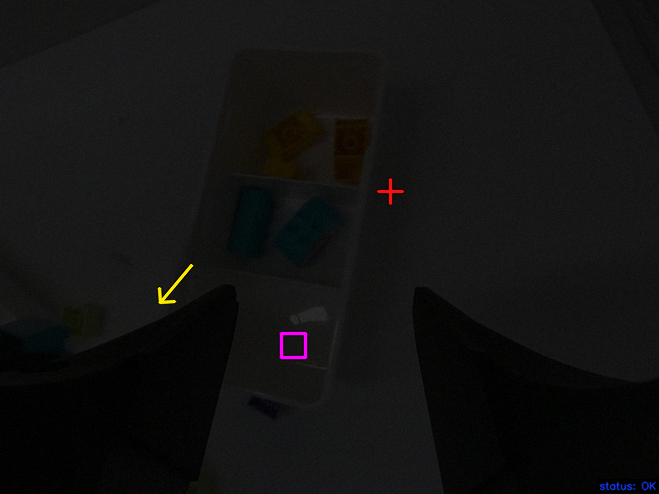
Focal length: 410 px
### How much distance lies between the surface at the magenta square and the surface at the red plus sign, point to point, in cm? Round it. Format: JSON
{"answer_cm": 18}

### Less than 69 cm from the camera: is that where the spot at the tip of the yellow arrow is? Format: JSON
{"answer": true}

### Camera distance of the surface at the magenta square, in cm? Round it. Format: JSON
{"answer_cm": 39}

